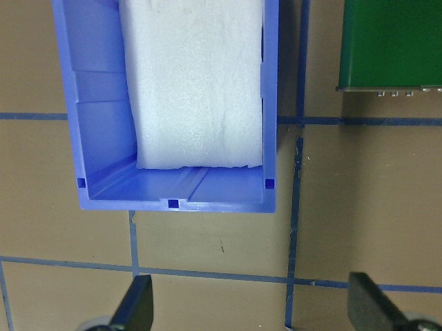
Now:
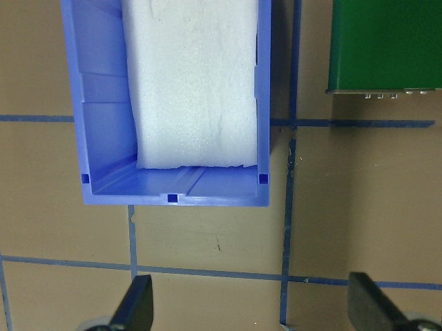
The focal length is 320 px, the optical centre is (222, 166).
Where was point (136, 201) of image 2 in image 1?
[135, 206]
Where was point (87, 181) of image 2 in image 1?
[83, 186]
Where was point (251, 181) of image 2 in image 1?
[256, 184]
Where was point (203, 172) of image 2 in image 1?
[206, 172]
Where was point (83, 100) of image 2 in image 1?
[77, 100]
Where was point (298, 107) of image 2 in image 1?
[305, 104]
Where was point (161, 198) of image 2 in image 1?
[161, 204]
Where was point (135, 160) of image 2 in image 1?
[135, 160]
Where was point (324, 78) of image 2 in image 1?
[334, 74]
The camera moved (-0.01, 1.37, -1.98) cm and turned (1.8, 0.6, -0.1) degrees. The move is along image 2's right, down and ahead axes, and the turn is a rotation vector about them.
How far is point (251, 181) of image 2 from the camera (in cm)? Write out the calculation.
In image 1: (256, 184)
Lens distortion: small
Without the rotation = (256, 184) rotated by (-1.8, -0.6, 0.1) degrees = (253, 194)
Parallax in y = 194 - 181 = 13 px
Pixels from centre = 194 - 166 = 28 px
Depth = (focal length · move down - pixels from centre · move ahead) / parallax = (320 · 1.37 - 28 · (-1.98)) / 13 = (438.4 - (-55.44)) / 13 = 493.84 / 13 = 38.0 cm
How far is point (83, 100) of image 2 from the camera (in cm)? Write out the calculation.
In image 1: (77, 100)
Lens distortion: small
Without the rotation = (77, 100) rotated by (-1.8, -0.6, 0.1) degrees = (74, 110)
Parallax in y = 110 - 100 = 10 px
Pixels from centre = 110 - 166 = -56 px
Depth = (focal length · move down - pixels from centre · move ahead) / parallax = (320 · 1.37 - (-56) · (-1.98)) / 10 = (438.4 - 110.88) / 10 = 327.52 / 10 = 32.8 cm
